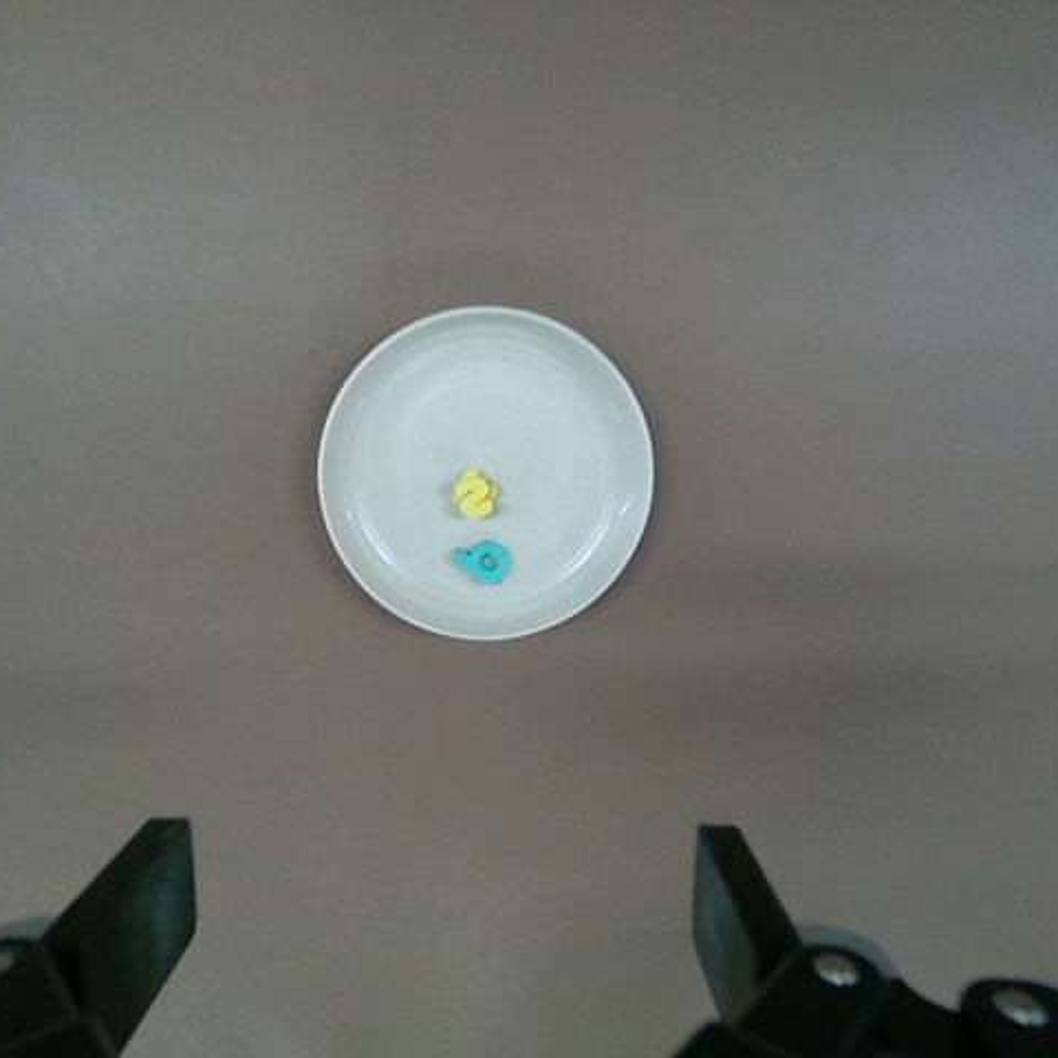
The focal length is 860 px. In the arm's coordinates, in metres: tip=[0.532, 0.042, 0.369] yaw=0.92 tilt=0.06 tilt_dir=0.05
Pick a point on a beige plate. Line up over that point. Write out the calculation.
Beige plate: at (375, 397)
Going straight down, the gripper lands at: (461, 533)
Error right in the image ≈ -0.049 m
Error up in the image ≈ 0.084 m
Image right, in the arm's axes = (cos(yaw), sin(yaw)) = (cos(0.92), sin(0.92)) = (0.606, 0.796)
Image up, in the arm's axes = (-sin(yaw), cos(yaw)) = (-0.796, 0.606)
Move = error right × image right + error up × image up = -0.049 × (0.606, 0.796) + 0.084 × (-0.796, 0.606) = (-0.097, 0.012) m
Target = tip + move = (0.532, 0.042) + (-0.097, 0.012) = (0.435, 0.054) m
Length of the move = √((-0.097)² + 0.012²) = 0.098 m
Lined up already (within 0.02 m)? 0.098 ≥ 0.02, so no
